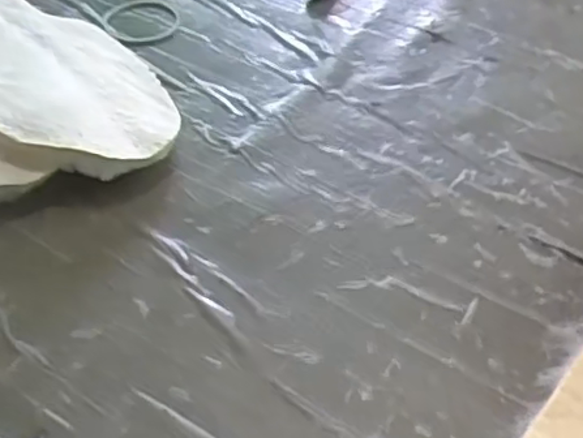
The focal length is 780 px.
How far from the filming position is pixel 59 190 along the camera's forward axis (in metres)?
0.341

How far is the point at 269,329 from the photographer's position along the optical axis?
0.971 ft

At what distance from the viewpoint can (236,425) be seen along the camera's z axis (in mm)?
269

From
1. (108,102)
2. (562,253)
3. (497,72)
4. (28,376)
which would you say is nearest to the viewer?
(28,376)

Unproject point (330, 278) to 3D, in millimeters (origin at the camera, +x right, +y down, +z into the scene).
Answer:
(16, 24, 312)

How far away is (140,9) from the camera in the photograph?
1.459ft

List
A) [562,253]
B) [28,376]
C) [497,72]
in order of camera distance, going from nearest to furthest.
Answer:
[28,376] < [562,253] < [497,72]

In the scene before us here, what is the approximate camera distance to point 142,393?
278 mm

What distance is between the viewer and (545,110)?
0.387m

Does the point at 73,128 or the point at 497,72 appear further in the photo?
the point at 497,72

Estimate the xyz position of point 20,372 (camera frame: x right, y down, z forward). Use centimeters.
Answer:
(-9.7, 5.5, 28.5)

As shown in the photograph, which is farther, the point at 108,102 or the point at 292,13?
the point at 292,13

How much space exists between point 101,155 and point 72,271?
0.163 ft

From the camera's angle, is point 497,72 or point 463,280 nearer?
point 463,280

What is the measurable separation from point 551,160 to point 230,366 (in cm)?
18.1

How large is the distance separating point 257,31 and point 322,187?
13.0cm

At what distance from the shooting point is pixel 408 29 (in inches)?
17.03

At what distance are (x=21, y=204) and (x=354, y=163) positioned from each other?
147mm

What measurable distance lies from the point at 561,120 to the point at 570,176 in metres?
0.042

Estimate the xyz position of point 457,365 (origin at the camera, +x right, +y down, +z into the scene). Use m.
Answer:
(0.061, 0.054, 0.284)

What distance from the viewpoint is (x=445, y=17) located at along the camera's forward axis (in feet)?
1.449

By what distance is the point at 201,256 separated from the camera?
1.056ft

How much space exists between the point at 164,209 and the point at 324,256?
0.240ft
